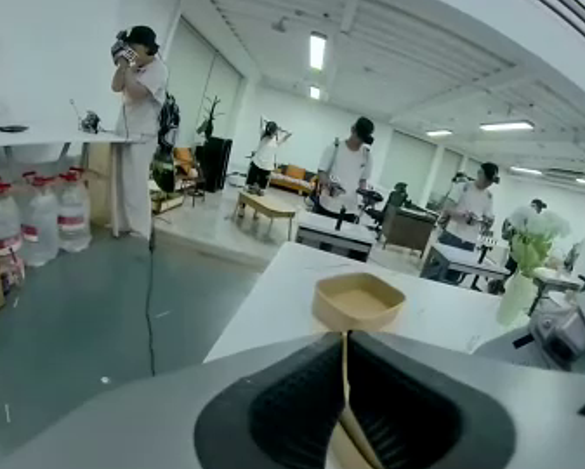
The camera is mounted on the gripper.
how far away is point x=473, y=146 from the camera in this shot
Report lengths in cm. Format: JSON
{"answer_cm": 394.2}
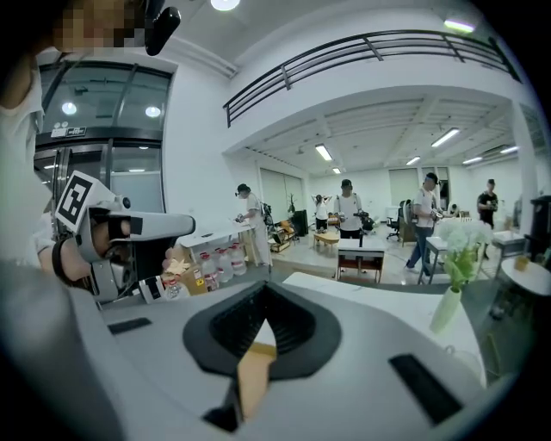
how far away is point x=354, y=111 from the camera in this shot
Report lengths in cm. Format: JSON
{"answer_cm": 158.8}
